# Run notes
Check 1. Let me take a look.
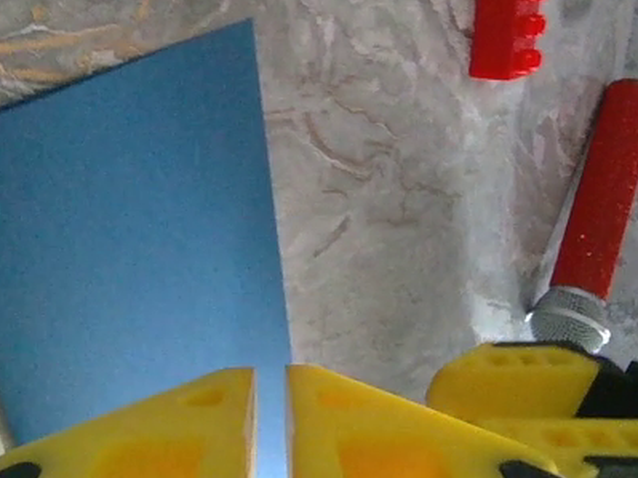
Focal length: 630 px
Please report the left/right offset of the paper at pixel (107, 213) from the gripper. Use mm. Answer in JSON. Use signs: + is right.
{"right_mm": -36}
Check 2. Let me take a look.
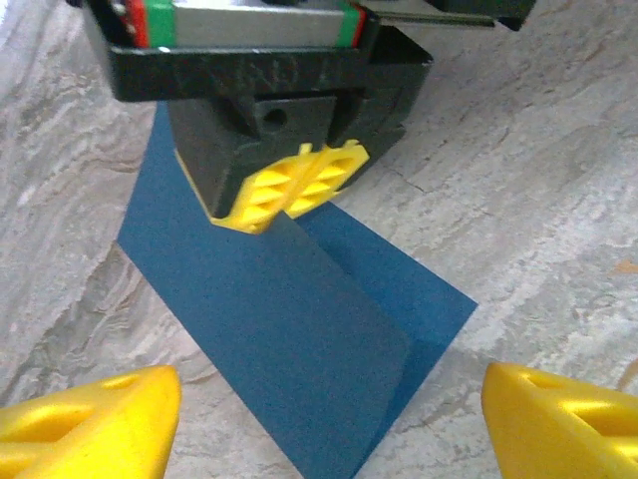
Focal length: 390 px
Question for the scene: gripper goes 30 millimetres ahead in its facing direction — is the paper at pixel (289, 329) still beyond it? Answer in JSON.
{"result": true}
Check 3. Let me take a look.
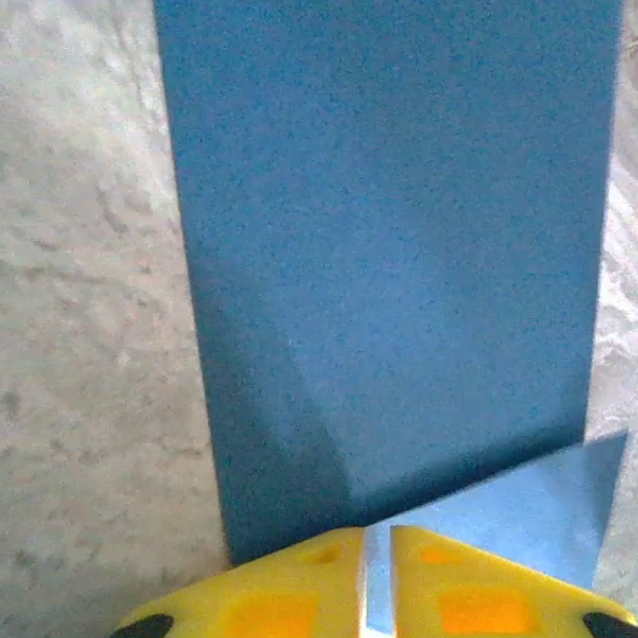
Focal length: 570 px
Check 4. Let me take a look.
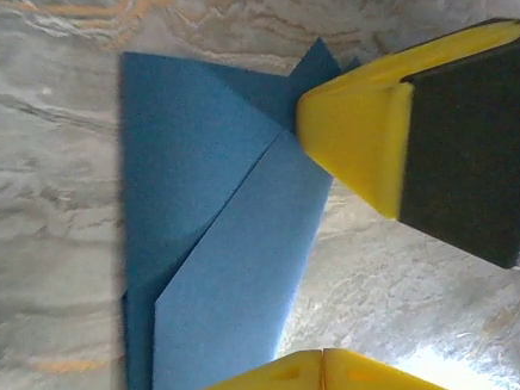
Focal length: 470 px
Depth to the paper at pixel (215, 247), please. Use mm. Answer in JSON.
{"result_mm": 126}
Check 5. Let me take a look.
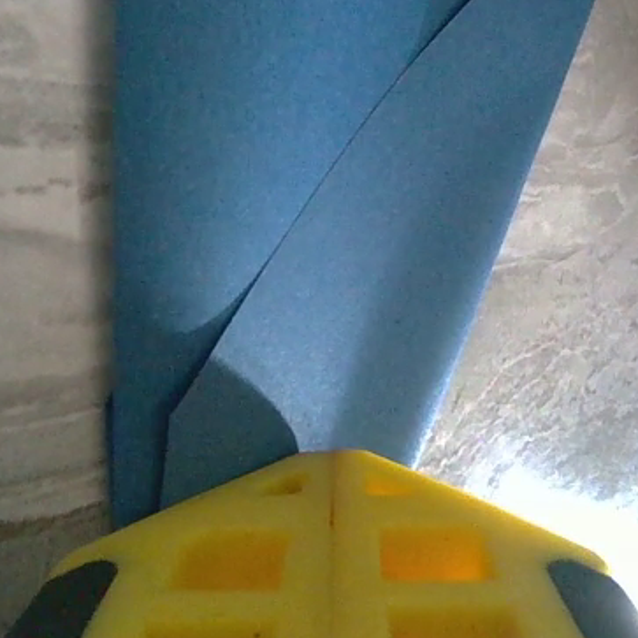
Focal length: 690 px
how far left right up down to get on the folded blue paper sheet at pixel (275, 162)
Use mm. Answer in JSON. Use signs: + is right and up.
{"right_mm": -6, "up_mm": 45}
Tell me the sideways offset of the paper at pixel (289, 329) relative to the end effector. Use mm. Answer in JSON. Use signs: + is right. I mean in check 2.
{"right_mm": -15}
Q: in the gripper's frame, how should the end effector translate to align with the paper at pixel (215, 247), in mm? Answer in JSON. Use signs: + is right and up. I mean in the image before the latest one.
{"right_mm": -28, "up_mm": 6}
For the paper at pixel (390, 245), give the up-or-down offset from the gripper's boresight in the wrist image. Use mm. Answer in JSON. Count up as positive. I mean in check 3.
{"up_mm": 47}
